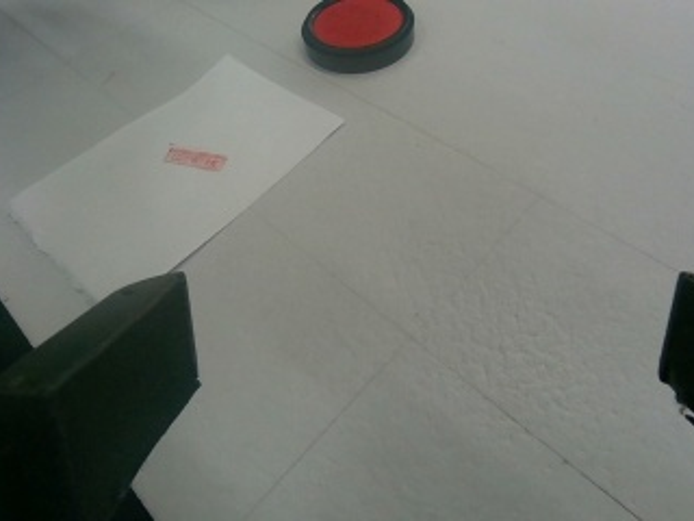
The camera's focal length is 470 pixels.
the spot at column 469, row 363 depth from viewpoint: 17.6 centimeters.
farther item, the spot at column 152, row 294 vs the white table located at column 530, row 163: The white table located at column 530, row 163.
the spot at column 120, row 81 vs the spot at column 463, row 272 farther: The spot at column 120, row 81.
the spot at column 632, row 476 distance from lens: 14.7 centimeters.
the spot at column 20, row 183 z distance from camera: 26.8 centimeters.
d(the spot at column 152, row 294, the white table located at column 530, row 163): 19.5 centimeters.
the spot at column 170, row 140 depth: 26.9 centimeters.
